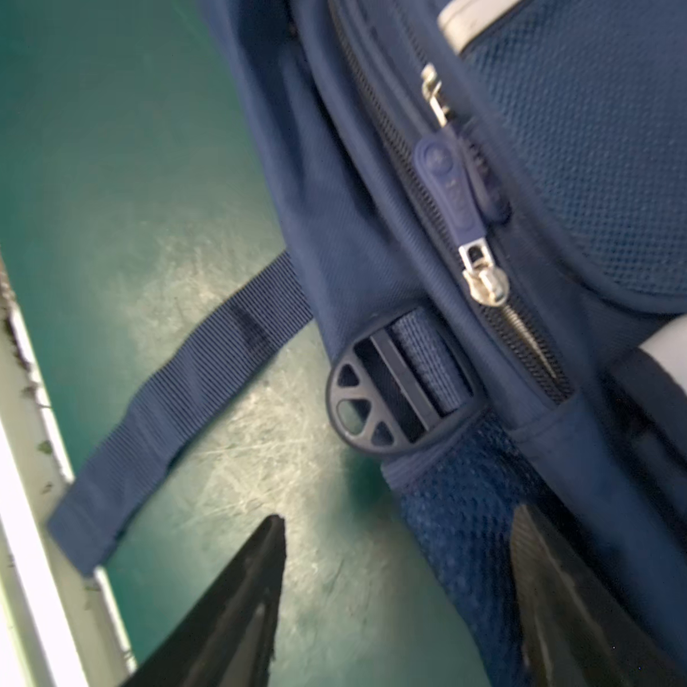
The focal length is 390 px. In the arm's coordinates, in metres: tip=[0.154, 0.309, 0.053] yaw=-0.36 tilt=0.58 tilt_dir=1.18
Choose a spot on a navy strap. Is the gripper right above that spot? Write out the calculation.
Navy strap: at (259, 318)
Going straight down, the gripper lands at: (400, 508)
Offset right in the picture ≈ -0.049 m
Offset up in the picture ≈ 0.060 m
Picture right, in the arm's axes = (cos(yaw), sin(yaw)) = (cos(-0.36), sin(-0.36)) = (0.936, -0.352)
Picture up, in the arm's axes = (-sin(yaw), cos(yaw)) = (0.352, 0.936)
Move = offset right × picture right + offset up × picture up = -0.049 × (0.936, -0.352) + 0.060 × (0.352, 0.936) = (-0.025, 0.073) m
Target = tip + move = (0.154, 0.309) + (-0.025, 0.073) = (0.129, 0.382) m
Distance to move = √((-0.025)² + 0.073²) = 0.077 m
Lined up (within 0.02 m)? 0.077 ≥ 0.02, so no
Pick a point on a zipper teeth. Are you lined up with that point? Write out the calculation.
Zipper teeth: at (534, 354)
Going straight down, the gripper lands at: (400, 508)
Offset right in the picture ≈ 0.031 m
Offset up in the picture ≈ 0.047 m
Picture right, in the arm's axes = (cos(yaw), sin(yaw)) = (cos(-0.36), sin(-0.36)) = (0.936, -0.352)
Picture up, in the arm's axes = (-sin(yaw), cos(yaw)) = (0.352, 0.936)
Move = offset right × picture right + offset up × picture up = 0.031 × (0.936, -0.352) + 0.047 × (0.352, 0.936) = (0.046, 0.033) m
Target = tip + move = (0.154, 0.309) + (0.046, 0.033) = (0.200, 0.342) m
Distance to move = √(0.046² + 0.033²) = 0.057 m
Lined up (within 0.02 m)? 0.057 ≥ 0.02, so no
